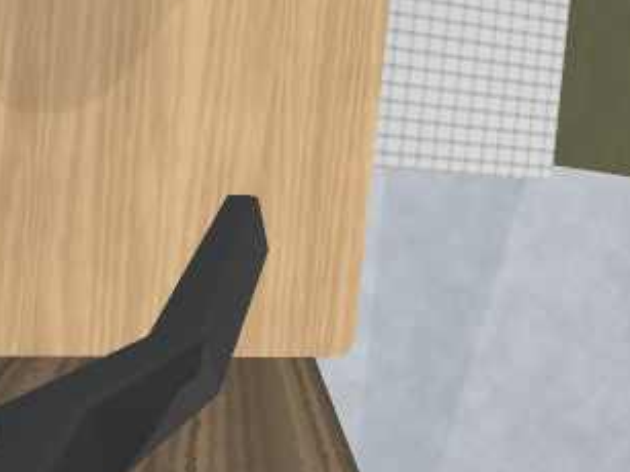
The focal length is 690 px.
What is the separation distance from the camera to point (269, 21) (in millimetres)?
314

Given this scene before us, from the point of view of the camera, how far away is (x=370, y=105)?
0.33 meters

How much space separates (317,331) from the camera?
0.34 meters

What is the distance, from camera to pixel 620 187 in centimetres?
121.7

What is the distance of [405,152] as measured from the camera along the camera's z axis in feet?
1.10

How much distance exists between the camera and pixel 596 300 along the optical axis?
1247 millimetres

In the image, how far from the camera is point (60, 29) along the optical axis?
0.31 m
